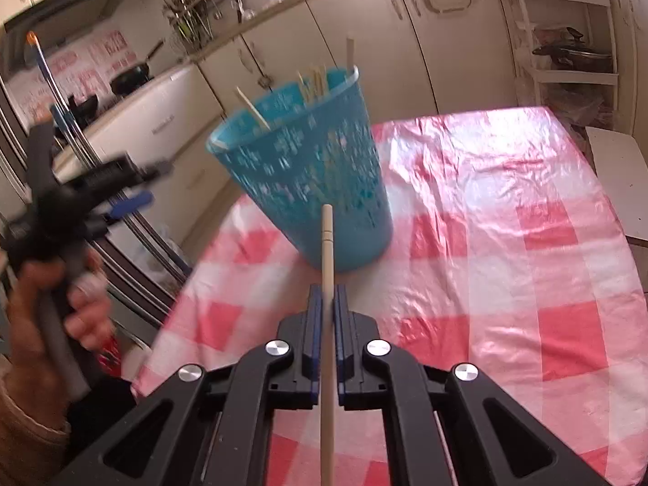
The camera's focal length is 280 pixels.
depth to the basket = 175mm
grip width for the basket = 105mm
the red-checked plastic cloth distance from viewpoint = 190mm
